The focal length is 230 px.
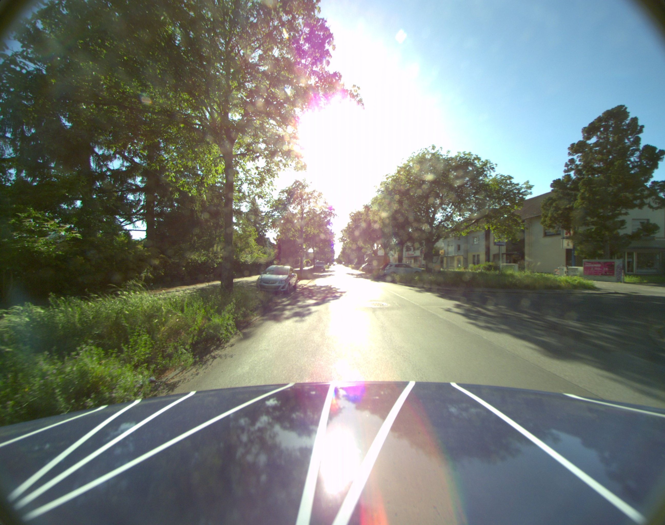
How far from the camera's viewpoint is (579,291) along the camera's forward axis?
42.4ft

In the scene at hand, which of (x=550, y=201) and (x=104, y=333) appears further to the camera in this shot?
(x=550, y=201)

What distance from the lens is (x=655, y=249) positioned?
21.4 metres

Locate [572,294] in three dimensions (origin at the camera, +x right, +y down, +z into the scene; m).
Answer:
(12.31, 1.50, 12.06)

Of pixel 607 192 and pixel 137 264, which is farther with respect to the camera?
pixel 607 192

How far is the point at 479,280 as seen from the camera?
14.2 m

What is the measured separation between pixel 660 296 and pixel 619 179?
9.92m

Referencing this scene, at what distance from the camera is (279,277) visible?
12.4m

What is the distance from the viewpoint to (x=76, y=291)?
8.58 metres

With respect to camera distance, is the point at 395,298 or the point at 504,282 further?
the point at 504,282

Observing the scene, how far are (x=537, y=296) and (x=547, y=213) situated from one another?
1407 centimetres

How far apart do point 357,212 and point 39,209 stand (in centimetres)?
3876

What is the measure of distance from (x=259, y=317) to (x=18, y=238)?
708 centimetres

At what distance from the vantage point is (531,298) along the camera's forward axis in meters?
10.8

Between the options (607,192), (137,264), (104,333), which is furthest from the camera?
(607,192)

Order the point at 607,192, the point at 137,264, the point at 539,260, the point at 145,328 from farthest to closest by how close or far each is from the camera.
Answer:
the point at 539,260 → the point at 607,192 → the point at 137,264 → the point at 145,328

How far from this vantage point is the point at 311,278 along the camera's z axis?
24.4m

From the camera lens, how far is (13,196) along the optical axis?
22.0 feet

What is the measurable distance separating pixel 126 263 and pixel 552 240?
34983 millimetres

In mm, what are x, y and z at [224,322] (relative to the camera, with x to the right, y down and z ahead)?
(-2340, 1216, 4990)

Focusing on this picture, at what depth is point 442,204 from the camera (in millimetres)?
18292

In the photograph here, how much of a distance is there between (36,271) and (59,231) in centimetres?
180

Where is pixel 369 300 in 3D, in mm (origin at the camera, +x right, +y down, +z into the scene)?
(1514, 1506, 9899)
